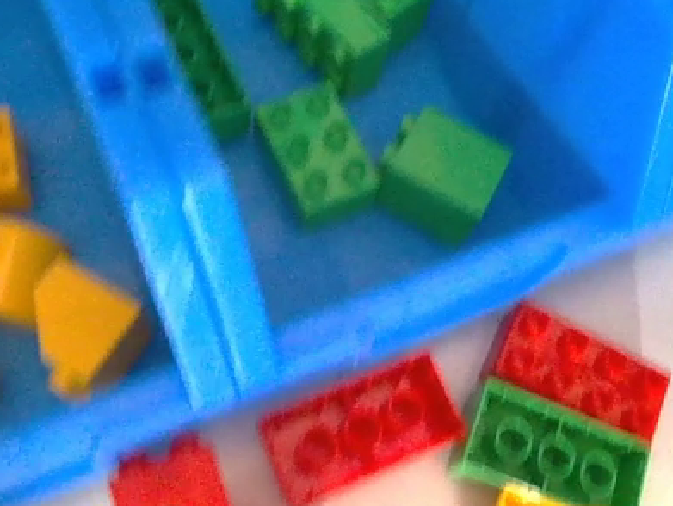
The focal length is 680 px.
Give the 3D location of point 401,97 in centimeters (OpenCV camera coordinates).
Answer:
(2.9, -6.7, 29.6)

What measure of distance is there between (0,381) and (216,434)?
0.07 m

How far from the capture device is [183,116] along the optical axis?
15.2 cm

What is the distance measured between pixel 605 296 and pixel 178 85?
7.76 inches

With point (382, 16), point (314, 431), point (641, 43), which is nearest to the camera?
point (641, 43)

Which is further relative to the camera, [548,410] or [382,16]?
[382,16]

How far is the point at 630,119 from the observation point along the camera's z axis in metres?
0.21

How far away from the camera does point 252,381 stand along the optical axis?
0.18 metres

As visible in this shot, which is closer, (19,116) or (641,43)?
(641,43)

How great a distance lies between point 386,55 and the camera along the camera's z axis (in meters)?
0.30

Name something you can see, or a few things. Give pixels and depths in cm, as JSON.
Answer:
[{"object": "blue tray", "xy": [203, 269], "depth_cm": 15.6}]

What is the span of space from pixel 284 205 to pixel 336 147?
31 millimetres

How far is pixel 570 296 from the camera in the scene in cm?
27.2

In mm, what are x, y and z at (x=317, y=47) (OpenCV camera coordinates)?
(-7, -83, 281)

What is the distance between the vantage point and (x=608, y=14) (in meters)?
0.21

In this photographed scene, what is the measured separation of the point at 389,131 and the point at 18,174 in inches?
5.64

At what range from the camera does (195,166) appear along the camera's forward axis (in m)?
0.15

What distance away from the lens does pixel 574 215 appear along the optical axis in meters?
0.22
